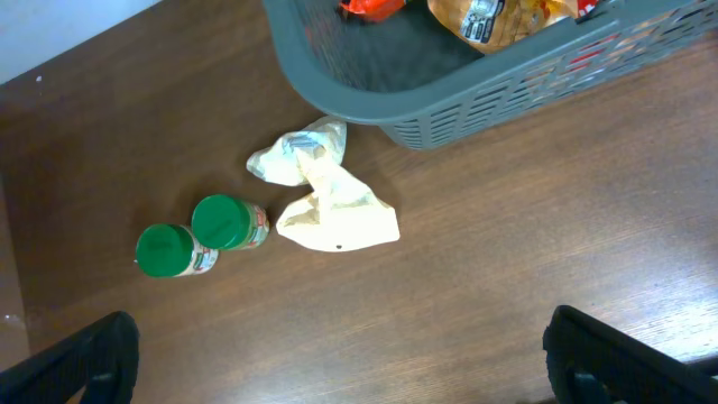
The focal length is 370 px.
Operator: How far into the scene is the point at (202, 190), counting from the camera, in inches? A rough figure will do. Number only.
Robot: 21
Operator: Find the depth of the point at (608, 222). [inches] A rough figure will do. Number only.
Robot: 17
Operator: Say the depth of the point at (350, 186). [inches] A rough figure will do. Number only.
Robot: 18
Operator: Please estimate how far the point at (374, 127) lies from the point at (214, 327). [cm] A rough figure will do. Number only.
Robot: 36
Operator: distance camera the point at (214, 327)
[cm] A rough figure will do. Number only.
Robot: 51
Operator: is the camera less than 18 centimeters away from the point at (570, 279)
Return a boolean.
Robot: False
